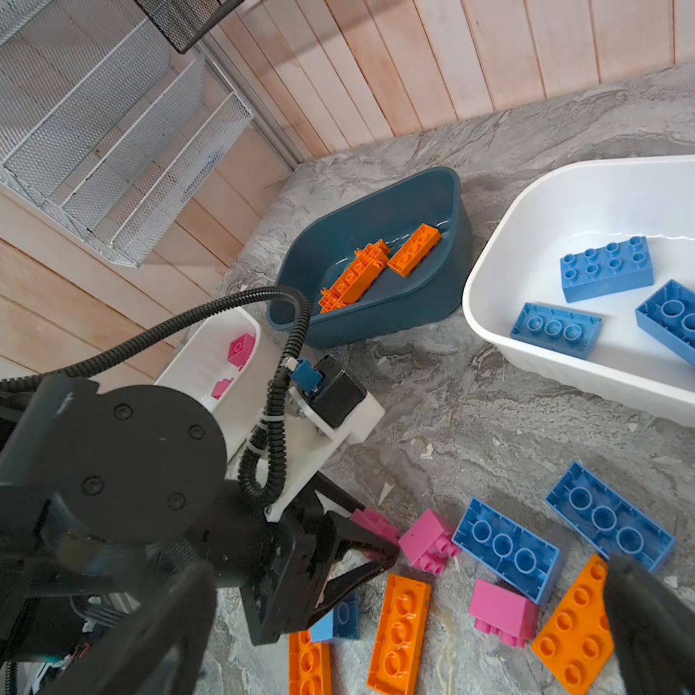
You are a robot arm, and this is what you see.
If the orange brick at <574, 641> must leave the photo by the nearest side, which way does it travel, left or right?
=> right
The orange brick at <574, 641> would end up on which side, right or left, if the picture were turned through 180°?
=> left
